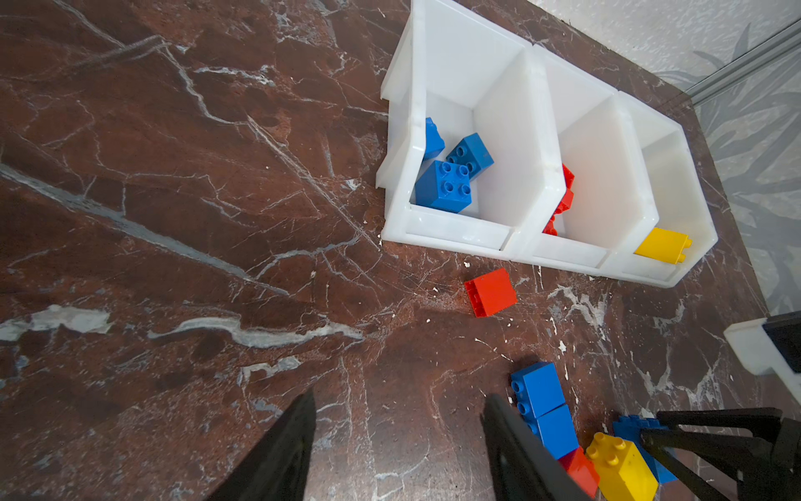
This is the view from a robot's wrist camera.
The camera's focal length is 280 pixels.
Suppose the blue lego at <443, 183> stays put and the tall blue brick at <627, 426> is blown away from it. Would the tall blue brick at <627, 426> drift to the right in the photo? yes
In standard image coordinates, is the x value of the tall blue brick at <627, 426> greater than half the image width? yes
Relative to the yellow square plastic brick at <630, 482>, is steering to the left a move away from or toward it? away from
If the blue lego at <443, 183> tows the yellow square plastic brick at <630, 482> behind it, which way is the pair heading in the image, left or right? left
